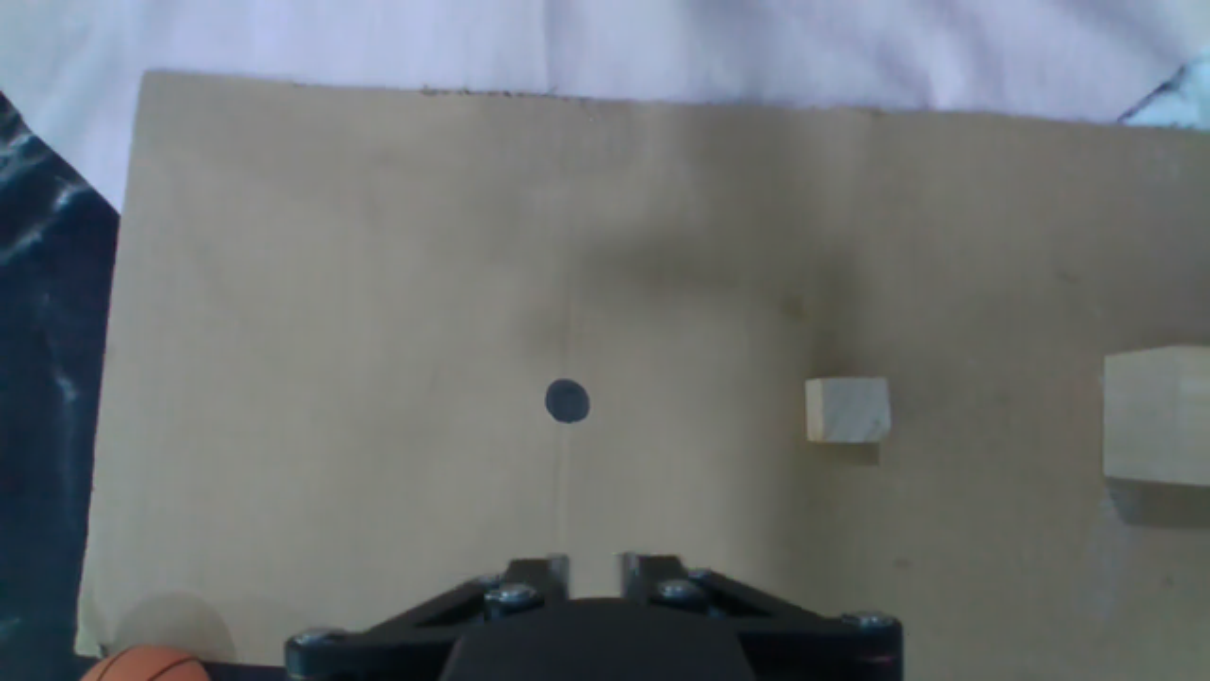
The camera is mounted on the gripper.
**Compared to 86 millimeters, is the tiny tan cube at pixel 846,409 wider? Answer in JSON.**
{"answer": false}

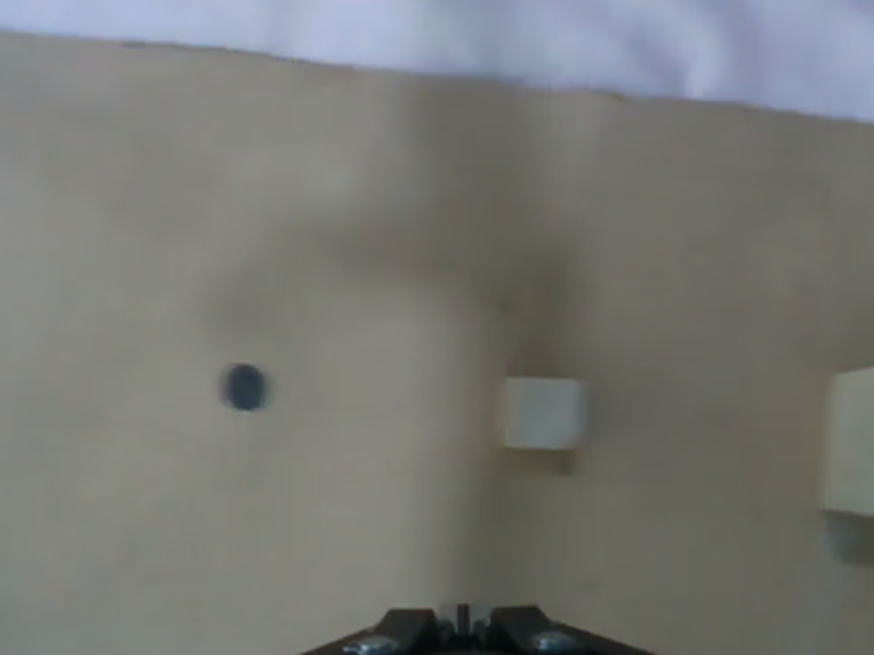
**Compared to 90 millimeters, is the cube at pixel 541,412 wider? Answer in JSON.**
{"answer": false}

